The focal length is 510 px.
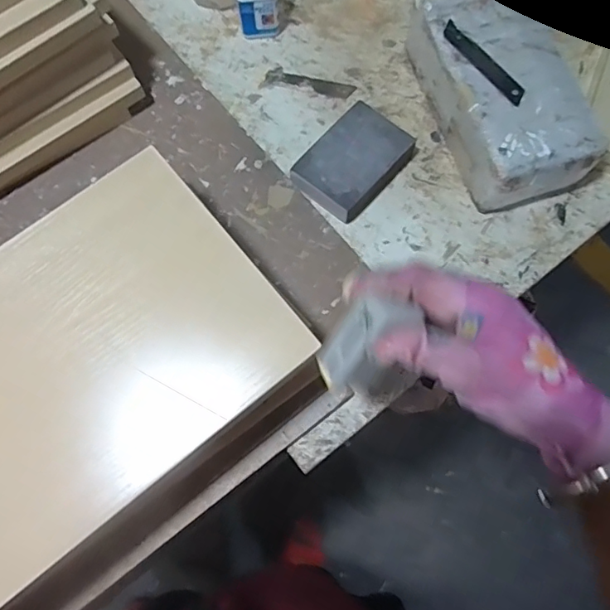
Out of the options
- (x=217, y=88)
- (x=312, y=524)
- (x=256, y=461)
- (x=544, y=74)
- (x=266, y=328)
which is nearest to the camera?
(x=266, y=328)

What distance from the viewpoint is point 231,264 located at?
0.35 m

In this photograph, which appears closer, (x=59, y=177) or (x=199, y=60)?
(x=59, y=177)

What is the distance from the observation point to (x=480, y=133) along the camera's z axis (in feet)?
1.40

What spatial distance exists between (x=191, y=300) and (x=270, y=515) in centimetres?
99.4

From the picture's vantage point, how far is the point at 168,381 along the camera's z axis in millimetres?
325

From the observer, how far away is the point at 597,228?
46.2 centimetres

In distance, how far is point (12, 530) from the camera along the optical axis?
11.75 inches

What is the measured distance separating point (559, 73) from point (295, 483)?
1.02 metres

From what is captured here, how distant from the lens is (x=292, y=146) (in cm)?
49.9

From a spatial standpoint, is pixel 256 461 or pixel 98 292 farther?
pixel 256 461

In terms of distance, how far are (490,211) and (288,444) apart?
0.902ft

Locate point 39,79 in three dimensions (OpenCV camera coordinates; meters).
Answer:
(-0.216, -0.183, 0.415)

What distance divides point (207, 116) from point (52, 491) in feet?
1.16

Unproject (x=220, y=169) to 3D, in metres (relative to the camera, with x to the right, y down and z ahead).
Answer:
(-0.079, -0.126, 0.474)

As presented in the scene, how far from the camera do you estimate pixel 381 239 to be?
0.47 metres

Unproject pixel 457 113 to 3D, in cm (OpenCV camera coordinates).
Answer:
(13.4, -16.8, 44.8)

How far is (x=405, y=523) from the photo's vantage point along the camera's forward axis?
1.22 m

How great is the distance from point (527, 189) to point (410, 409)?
886 mm

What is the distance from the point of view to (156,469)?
0.31m

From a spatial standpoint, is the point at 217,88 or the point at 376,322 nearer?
the point at 376,322

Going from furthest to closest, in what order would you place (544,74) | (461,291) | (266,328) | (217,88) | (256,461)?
(217,88) > (544,74) > (256,461) > (266,328) > (461,291)

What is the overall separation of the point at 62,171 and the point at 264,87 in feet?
0.70
